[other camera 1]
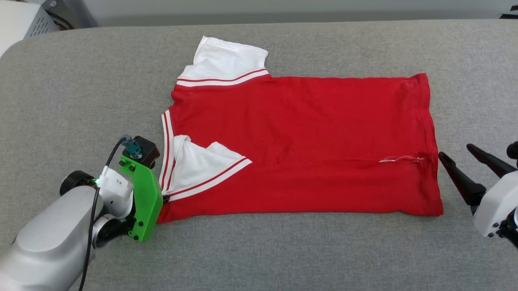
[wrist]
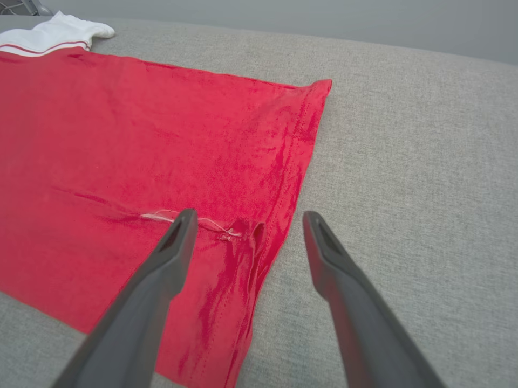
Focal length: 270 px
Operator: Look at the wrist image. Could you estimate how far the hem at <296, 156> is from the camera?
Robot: 8.1 inches.
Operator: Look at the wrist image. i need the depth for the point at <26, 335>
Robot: 6.1 inches.
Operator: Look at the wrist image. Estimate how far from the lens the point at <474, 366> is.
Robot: 5.9 inches.
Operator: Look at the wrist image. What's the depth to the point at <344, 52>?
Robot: 11.6 inches.
